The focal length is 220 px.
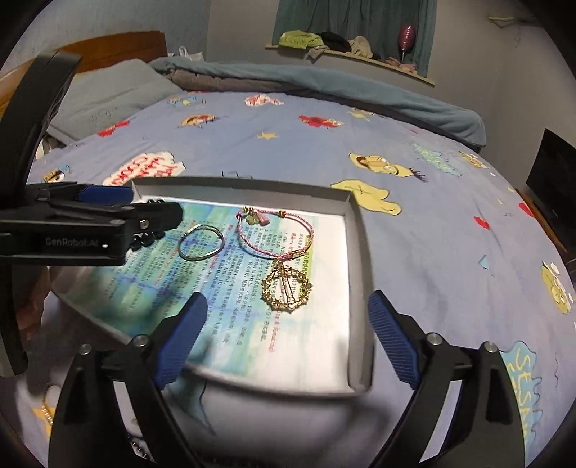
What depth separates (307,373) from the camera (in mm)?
125

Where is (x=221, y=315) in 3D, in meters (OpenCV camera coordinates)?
(-0.048, 0.061, 0.156)

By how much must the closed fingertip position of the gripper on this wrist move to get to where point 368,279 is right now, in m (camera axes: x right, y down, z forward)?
(0.058, -0.005, 0.018)

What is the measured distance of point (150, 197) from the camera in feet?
0.84

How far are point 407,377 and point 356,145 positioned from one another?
1.553 ft

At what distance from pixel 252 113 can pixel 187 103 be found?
319 mm

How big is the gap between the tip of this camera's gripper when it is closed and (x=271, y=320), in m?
0.04

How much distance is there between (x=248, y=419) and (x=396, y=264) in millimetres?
185

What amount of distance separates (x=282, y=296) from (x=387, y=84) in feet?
3.53

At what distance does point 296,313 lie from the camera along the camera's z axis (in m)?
0.16

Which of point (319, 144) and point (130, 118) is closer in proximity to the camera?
point (319, 144)

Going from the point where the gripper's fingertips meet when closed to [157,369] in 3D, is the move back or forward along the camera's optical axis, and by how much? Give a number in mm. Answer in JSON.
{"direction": "back", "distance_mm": 74}

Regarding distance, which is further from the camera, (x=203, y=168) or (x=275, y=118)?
(x=275, y=118)

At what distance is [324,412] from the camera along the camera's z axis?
0.11 m

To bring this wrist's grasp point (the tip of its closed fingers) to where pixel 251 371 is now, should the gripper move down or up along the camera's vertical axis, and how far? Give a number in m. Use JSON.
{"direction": "down", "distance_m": 0.053}

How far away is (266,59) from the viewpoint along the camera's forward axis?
1608 millimetres

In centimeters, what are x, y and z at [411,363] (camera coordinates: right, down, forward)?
(4.6, 4.7, 6.1)

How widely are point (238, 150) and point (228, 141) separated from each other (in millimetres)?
58

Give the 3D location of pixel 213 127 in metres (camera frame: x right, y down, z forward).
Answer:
(-0.175, -0.265, 0.476)

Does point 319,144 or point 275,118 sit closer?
point 319,144

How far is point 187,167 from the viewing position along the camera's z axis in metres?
0.32

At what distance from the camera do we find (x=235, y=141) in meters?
0.41

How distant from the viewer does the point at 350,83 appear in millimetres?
791

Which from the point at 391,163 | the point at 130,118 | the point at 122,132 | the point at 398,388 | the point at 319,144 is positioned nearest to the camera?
the point at 398,388

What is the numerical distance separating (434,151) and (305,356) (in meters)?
0.65

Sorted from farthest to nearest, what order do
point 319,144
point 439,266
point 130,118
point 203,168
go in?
point 130,118
point 319,144
point 203,168
point 439,266

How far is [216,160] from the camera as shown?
345 mm
